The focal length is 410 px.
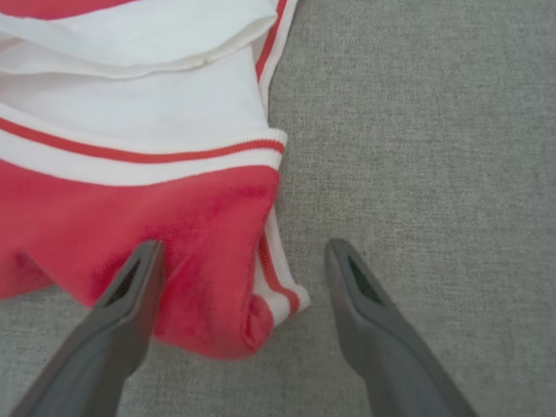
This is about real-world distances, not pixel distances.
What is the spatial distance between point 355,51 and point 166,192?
3.47 inches

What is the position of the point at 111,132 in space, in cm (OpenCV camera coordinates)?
(-5.5, -2.5, 13.1)

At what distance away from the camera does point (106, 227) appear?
11.5 cm

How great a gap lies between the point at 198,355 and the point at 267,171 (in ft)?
0.181

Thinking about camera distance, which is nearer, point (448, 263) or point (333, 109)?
point (448, 263)

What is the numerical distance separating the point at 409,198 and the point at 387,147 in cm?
1.9

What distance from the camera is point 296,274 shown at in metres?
0.118

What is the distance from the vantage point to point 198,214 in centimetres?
11.4

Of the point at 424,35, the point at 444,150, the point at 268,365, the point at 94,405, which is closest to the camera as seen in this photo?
the point at 94,405

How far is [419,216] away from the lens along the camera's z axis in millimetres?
122

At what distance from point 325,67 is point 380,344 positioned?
0.346ft

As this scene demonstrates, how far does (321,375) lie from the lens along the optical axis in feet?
0.355

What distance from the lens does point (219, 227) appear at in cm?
11.2

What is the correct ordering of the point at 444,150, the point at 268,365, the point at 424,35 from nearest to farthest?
the point at 268,365 < the point at 444,150 < the point at 424,35

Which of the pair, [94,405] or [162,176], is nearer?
[94,405]

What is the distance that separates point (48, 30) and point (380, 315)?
0.145 meters

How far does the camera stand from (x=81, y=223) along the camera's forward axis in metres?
0.115

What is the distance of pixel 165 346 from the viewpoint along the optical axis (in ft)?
0.373

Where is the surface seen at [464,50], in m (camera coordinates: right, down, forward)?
(0.067, -0.057, 0.149)

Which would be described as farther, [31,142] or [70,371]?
[31,142]

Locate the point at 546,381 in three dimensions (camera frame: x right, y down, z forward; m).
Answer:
(0.068, 0.044, 0.105)

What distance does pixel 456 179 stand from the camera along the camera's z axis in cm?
12.6

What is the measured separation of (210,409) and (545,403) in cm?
8.6
